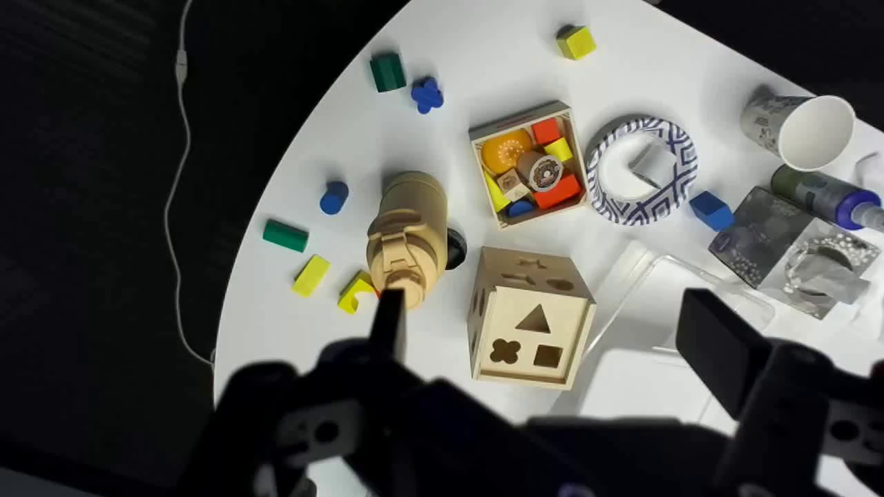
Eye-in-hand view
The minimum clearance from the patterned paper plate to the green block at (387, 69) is 0.268 metres.
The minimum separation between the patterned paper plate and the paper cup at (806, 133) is 0.060 metres.
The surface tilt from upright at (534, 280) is 1°.
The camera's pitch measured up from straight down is 23°.
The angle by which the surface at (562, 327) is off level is 1°.
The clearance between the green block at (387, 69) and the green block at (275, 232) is 0.234 metres.
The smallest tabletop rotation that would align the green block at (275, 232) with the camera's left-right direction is 25°.
